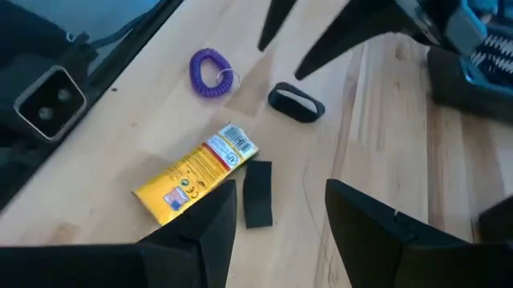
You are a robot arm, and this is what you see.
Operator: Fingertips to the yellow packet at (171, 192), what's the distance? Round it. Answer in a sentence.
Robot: From the end effector fingertips to the yellow packet it is 4 in.
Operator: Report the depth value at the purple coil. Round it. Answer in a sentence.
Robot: The purple coil lies at roughly 10 in from the camera.
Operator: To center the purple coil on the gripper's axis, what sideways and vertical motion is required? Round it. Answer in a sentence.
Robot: The lateral and vertical move bringing the gripper in line with the purple coil is 2 in left and 1 in up.
